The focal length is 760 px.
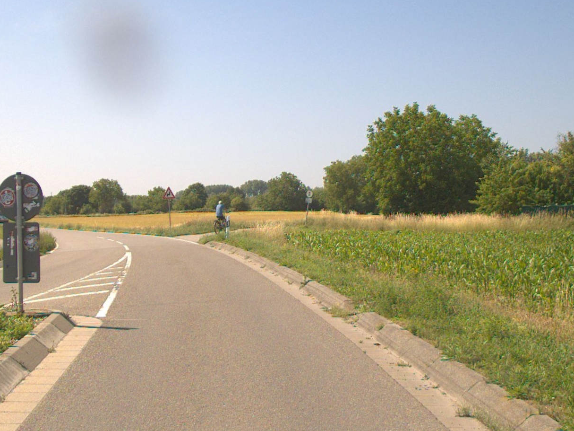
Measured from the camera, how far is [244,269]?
18.3 meters

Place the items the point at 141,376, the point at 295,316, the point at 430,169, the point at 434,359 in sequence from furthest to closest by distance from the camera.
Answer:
the point at 430,169 > the point at 295,316 > the point at 434,359 > the point at 141,376

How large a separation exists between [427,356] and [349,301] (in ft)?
12.8

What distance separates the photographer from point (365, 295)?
426 inches

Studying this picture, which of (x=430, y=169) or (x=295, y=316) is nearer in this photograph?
(x=295, y=316)

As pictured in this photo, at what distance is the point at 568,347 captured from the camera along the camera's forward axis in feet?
25.9

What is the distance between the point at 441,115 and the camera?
70.1m

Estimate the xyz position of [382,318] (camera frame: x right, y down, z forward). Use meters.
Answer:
(1.18, 1.21, 9.48)

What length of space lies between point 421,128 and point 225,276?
5799cm

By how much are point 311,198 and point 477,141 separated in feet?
97.5

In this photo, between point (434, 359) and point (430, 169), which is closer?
point (434, 359)

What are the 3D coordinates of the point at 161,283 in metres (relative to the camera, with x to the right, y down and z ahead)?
(-2.51, 1.30, 15.16)

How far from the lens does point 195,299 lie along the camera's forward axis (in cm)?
1247

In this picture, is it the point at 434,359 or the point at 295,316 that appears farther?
the point at 295,316

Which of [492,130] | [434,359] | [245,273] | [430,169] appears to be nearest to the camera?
[434,359]

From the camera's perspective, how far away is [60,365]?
7195mm

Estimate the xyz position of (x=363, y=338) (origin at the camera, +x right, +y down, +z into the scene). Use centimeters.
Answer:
(89, 136, 899)

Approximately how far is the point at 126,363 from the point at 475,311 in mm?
4524

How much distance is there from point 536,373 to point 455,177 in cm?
6380

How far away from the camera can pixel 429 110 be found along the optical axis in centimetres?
7200

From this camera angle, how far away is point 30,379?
669 centimetres

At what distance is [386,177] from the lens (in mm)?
69672

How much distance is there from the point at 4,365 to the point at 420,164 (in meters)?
63.4
